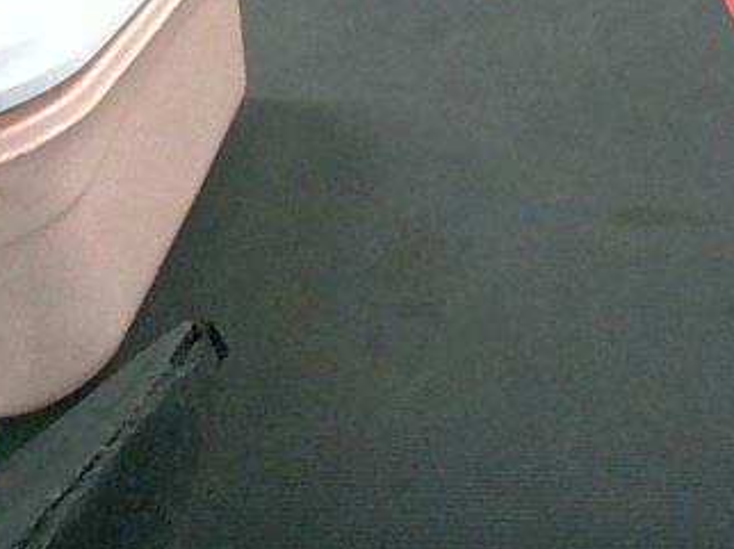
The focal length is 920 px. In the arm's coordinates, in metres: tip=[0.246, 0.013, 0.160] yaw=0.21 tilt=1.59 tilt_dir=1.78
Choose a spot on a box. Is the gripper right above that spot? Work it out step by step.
Box: pixel (7, 238)
Spot straight below the gripper: below the image
Gap right in the image: about -0.170 m
Gap up in the image: about 0.166 m
Image right, in the arm's axes = (cos(yaw), sin(yaw)) = (cos(0.21), sin(0.21)) = (0.978, 0.208)
Image up, in the arm's axes = (-sin(yaw), cos(yaw)) = (-0.208, 0.978)
Move = gap right * image right + gap up * image up = -0.170 * (0.978, 0.208) + 0.166 * (-0.208, 0.978) = (-0.201, 0.127) m
New position = tip + move = (0.246, 0.013) + (-0.201, 0.127) = (0.045, 0.140) m
Length of the move = sqrt((-0.201)^2 + 0.127^2) = 0.238 m
Lined up (within 0.02 m)? 0.238 >= 0.02, so no
